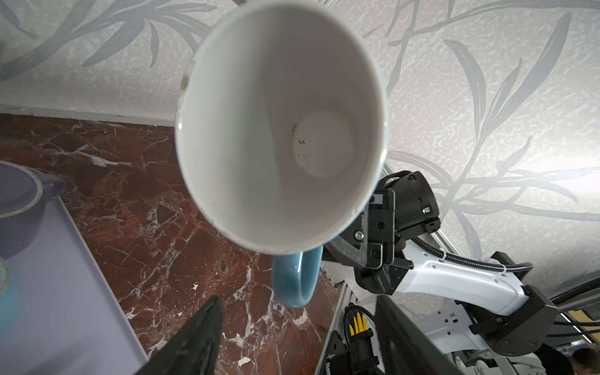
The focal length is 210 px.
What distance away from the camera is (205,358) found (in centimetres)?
7.9

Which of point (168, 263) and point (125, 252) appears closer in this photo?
point (125, 252)

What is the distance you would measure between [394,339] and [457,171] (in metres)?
0.700

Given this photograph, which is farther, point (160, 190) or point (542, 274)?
point (542, 274)

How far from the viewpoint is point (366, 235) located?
18.9 centimetres

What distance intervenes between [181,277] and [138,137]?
335 millimetres

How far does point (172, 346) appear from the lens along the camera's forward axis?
6.5 cm

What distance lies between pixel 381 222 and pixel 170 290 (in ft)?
1.234

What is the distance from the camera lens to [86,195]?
362 millimetres

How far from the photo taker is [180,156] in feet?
0.265

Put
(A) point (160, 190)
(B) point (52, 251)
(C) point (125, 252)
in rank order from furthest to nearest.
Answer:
(A) point (160, 190) → (C) point (125, 252) → (B) point (52, 251)

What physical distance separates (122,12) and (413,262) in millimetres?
623

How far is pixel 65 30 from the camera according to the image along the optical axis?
0.349 metres

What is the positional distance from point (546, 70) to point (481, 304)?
1.907 ft

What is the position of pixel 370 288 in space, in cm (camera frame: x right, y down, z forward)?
(9.0, 11.9, 26.2)

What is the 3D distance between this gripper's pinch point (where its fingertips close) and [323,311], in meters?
0.615

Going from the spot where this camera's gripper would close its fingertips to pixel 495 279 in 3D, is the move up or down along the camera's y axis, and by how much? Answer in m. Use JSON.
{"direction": "down", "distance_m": 0.073}

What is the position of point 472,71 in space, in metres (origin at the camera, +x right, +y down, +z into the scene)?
(0.468, -0.290, 0.566)

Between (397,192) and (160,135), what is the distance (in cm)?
58.9

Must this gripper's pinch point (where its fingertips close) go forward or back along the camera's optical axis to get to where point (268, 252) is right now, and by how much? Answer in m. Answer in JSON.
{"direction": "back", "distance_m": 0.018}

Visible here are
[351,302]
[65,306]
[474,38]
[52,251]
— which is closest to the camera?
[65,306]

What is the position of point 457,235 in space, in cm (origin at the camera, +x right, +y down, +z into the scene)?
(48.8, 14.1, 64.4)

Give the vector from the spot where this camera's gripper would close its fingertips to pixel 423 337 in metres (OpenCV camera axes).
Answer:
(0.041, -0.005, -0.026)

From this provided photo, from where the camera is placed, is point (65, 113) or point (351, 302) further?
point (351, 302)

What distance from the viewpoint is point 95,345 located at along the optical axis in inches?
10.67

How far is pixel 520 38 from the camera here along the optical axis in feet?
1.707

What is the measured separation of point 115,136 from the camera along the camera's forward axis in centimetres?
46.3
